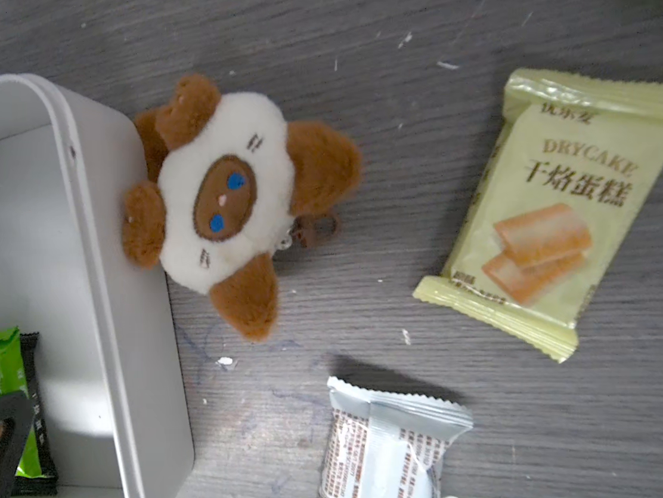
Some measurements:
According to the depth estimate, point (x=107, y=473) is 18.9 cm from the camera.
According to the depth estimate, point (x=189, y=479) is 19.2 cm from the camera.
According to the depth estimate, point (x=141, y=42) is 17.9 cm from the camera.
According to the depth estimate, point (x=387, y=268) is 17.9 cm from the camera.
